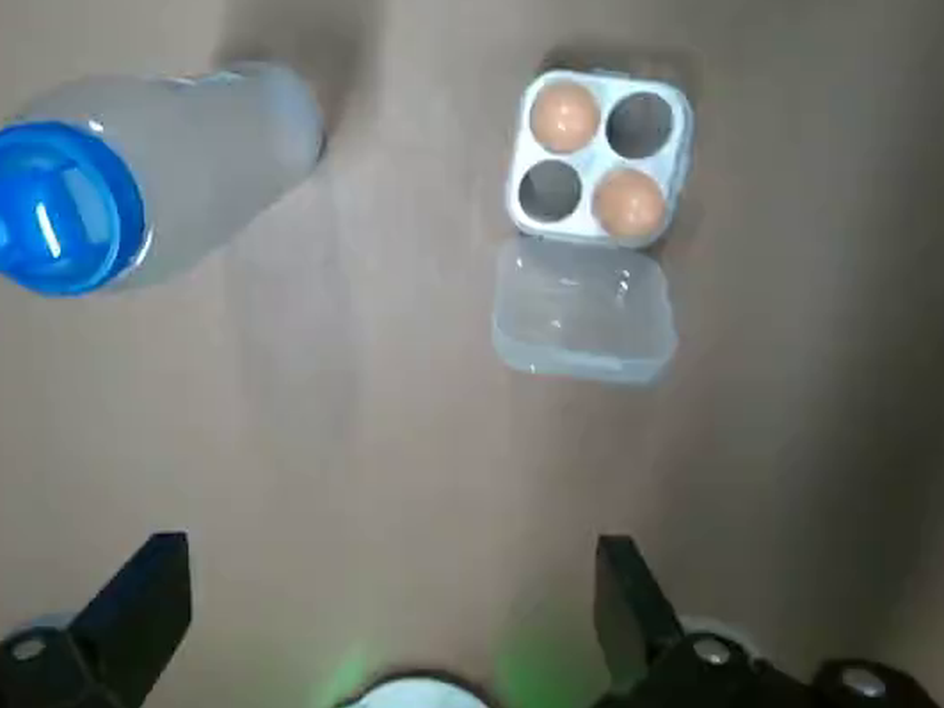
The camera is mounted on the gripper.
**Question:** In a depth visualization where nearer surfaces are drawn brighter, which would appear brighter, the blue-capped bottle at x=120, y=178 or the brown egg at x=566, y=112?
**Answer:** The blue-capped bottle.

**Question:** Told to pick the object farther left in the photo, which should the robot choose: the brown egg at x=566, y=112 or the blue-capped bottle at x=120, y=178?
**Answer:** The blue-capped bottle.

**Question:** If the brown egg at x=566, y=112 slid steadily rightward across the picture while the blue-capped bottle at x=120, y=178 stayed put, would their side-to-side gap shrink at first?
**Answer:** No.

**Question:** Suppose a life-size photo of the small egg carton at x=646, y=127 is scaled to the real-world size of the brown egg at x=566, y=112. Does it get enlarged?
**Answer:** No.

